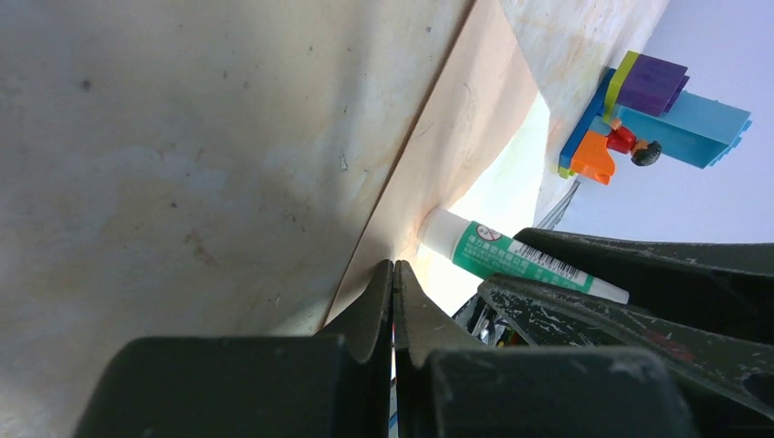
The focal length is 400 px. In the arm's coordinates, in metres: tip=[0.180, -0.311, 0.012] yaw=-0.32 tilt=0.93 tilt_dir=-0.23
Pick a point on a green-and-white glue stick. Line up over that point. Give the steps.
Green-and-white glue stick: at (479, 250)
Going straight down, the gripper lands at: (385, 265)
Error right in the picture ≈ 0.023 m
Error up in the picture ≈ 0.008 m
Picture right, in the arm's axes = (cos(yaw), sin(yaw)) = (cos(-0.32), sin(-0.32)) = (0.949, -0.315)
Picture up, in the arm's axes = (-sin(yaw), cos(yaw)) = (0.315, 0.949)
Move = error right * picture right + error up * picture up = 0.023 * (0.949, -0.315) + 0.008 * (0.315, 0.949) = (0.024, 0.000) m
Target = tip + move = (0.180, -0.311) + (0.024, 0.000) = (0.204, -0.311) m
Length of the move = sqrt(0.024^2 + 0.000^2) = 0.024 m
Lined up before the move (within 0.02 m)? 0.024 >= 0.02, so no
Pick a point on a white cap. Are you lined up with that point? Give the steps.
White cap: at (442, 230)
Going straight down, the gripper lands at: (385, 265)
Error right in the picture ≈ 0.023 m
Error up in the picture ≈ 0.006 m
Picture right, in the arm's axes = (cos(yaw), sin(yaw)) = (cos(-0.32), sin(-0.32)) = (0.949, -0.315)
Picture up, in the arm's axes = (-sin(yaw), cos(yaw)) = (0.315, 0.949)
Move = error right * picture right + error up * picture up = 0.023 * (0.949, -0.315) + 0.006 * (0.315, 0.949) = (0.024, -0.002) m
Target = tip + move = (0.180, -0.311) + (0.024, -0.002) = (0.204, -0.313) m
Length of the move = sqrt(0.024^2 + (-0.002)^2) = 0.024 m
Lined up (within 0.02 m)? 0.024 >= 0.02, so no
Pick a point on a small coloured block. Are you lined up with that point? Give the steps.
Small coloured block: at (653, 79)
Going straight down, the gripper lands at: (385, 265)
Error right in the picture ≈ 0.308 m
Error up in the picture ≈ -0.032 m, after correcting for the viewing angle (in raw pixels, the point is above the landing spot)
Picture right, in the arm's axes = (cos(yaw), sin(yaw)) = (cos(-0.32), sin(-0.32)) = (0.949, -0.315)
Picture up, in the arm's axes = (-sin(yaw), cos(yaw)) = (0.315, 0.949)
Move = error right * picture right + error up * picture up = 0.308 * (0.949, -0.315) + (-0.032) * (0.315, 0.949) = (0.282, -0.127) m
Target = tip + move = (0.180, -0.311) + (0.282, -0.127) = (0.462, -0.438) m
Length of the move = sqrt(0.282^2 + (-0.127)^2) = 0.309 m
Lined up (within 0.02 m)? 0.309 >= 0.02, so no
